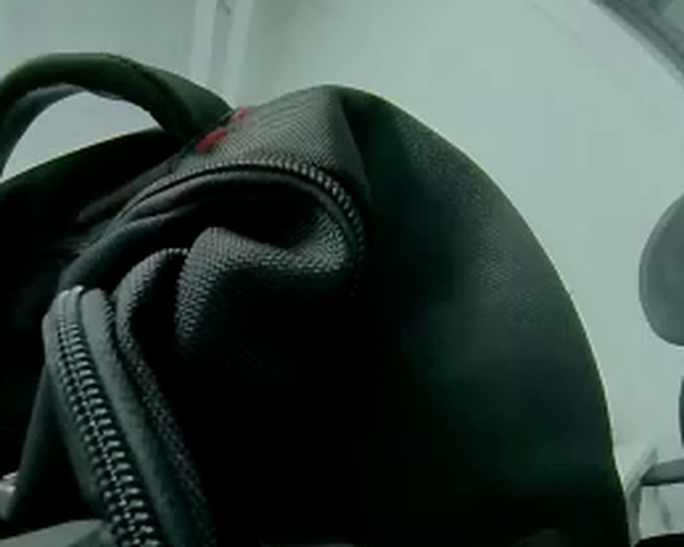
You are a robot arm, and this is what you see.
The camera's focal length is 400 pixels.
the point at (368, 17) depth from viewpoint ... 153 cm.
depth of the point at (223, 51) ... 181 cm.
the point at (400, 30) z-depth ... 145 cm.
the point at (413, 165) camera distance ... 14 cm.
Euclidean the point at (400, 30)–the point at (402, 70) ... 14 cm.
